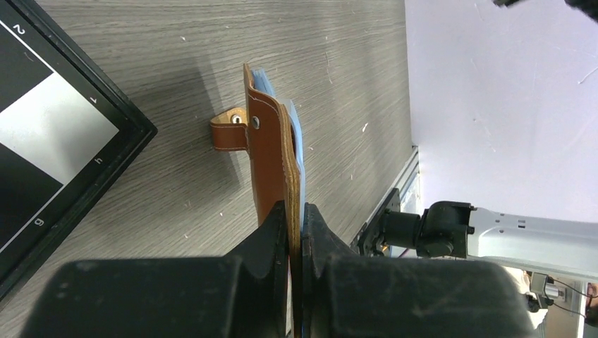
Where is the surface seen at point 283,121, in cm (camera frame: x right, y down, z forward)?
(-0.6, -1.9, 11.7)

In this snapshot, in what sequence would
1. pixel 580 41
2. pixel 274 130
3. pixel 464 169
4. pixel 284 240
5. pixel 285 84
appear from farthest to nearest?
pixel 464 169 → pixel 580 41 → pixel 285 84 → pixel 274 130 → pixel 284 240

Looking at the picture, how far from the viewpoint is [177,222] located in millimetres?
209

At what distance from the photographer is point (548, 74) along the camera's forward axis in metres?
0.58

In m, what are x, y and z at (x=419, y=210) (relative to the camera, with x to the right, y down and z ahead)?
(0.322, 0.108, 0.815)

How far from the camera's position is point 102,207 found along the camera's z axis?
0.554ft

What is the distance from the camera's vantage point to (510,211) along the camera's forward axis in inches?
28.29

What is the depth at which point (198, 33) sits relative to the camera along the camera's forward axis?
0.21 metres

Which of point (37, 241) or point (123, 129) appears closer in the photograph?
point (37, 241)

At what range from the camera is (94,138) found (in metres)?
0.14

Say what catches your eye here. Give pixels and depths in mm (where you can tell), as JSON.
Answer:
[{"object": "blue card", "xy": [298, 151], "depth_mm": 117}, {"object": "brown card holder", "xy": [271, 162]}]

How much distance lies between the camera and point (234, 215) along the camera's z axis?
10.04 inches

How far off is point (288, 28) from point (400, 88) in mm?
403

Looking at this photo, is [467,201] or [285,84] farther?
[467,201]

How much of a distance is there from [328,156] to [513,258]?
31.3 cm

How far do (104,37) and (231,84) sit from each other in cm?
9.5

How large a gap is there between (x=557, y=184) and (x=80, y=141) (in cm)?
83.1

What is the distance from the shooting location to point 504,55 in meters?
0.60
